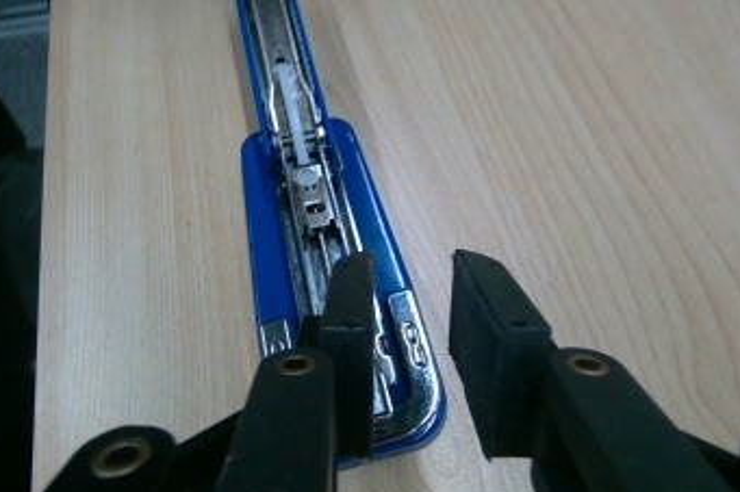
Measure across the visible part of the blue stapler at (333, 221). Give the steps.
Physical size ≈ 5.1 cm
Edge pixels: (251, 247), (379, 208)
Size in the image = √((379 − 251)² + (247 − 208)²) = 134 px
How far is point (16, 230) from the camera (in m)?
0.269
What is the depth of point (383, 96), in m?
0.219
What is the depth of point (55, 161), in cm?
20.2
